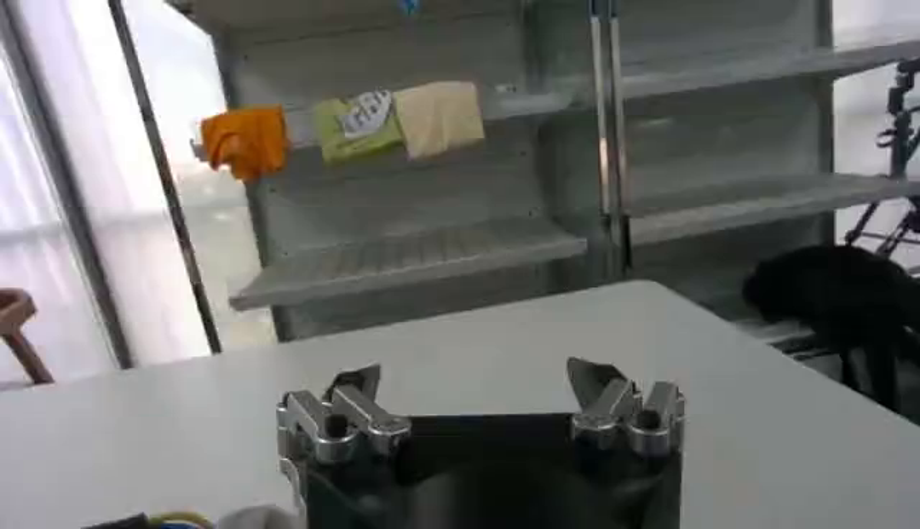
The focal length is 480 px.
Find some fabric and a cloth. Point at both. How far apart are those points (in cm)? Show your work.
Fabric: pixel (355, 124), depth ≈ 109.8 cm
Cloth: pixel (245, 134), depth ≈ 107.0 cm
Offset in the image plane ≈ 24.7 cm
Depth offset = 109.8 − 107.0 = 2.8 cm
Total distance = √(offset in the image plane² + depth offset²) = √(24.7² + 2.8²) = 24.9 cm
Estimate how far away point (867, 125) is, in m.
1.61
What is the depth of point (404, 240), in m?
1.48
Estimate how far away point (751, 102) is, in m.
1.54
